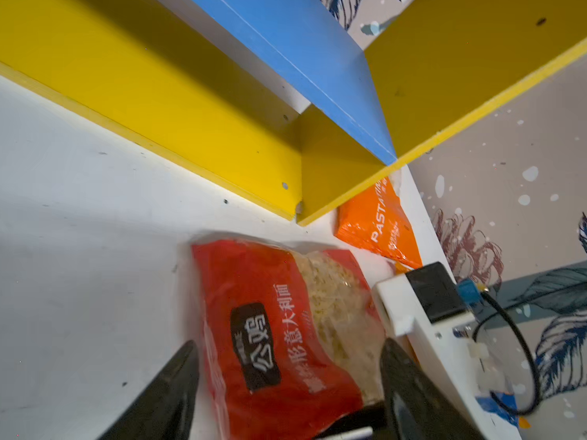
Input: If I wanted my jaws lined up with the orange PASTATIME bag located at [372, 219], how far would I slide sideways? I need it in cm. Use a full sentence.
Output: The TCP must translate sideways to align with the orange PASTATIME bag, by 13.4cm to the right.
Input: Tell me the distance from the viewpoint to the orange PASTATIME bag. I need it in cm. Use a full sentence.
Output: The depth of the orange PASTATIME bag is 40.9cm.
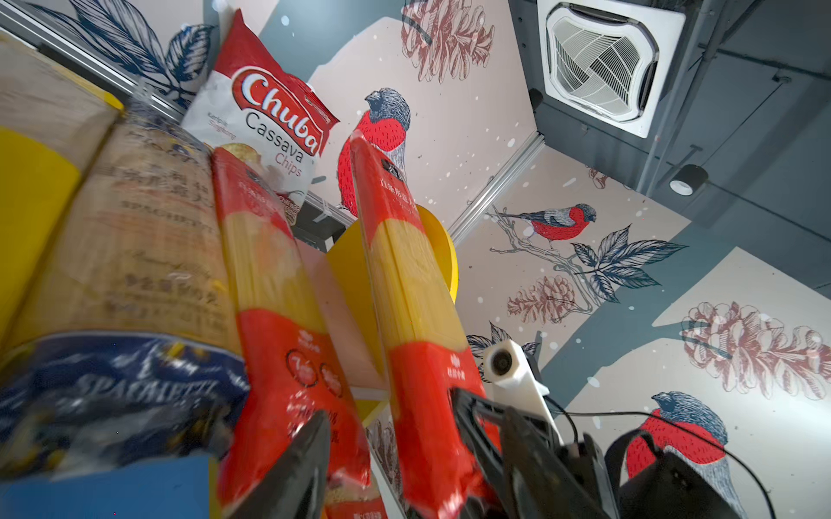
Input: If I wanted my jaws lined up with the orange PASTATIME bag located at [431, 364], how far would I slide sideways? I need it in cm. Use a full sentence.
Output: The TCP must translate sideways to align with the orange PASTATIME bag located at [431, 364], by 1.1cm to the right.
Input: Tell me the distance from the viewpoint to the orange PASTATIME bag located at [431, 364]. I need it in cm. Use a full sentence.
Output: The depth of the orange PASTATIME bag located at [431, 364] is 16.3cm.
